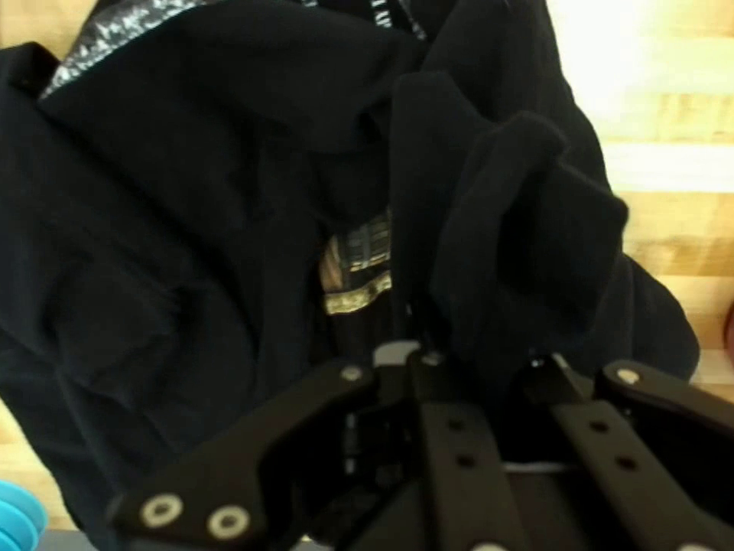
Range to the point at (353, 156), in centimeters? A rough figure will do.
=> The point at (353, 156) lies at roughly 27 centimeters from the camera.
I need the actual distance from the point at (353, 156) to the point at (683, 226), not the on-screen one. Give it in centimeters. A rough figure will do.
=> The distance separating the point at (353, 156) and the point at (683, 226) is roughly 19 centimeters.
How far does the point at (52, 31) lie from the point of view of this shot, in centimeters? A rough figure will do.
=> The point at (52, 31) lies at roughly 28 centimeters from the camera.
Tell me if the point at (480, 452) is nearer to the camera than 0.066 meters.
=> No
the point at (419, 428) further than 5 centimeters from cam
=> Yes
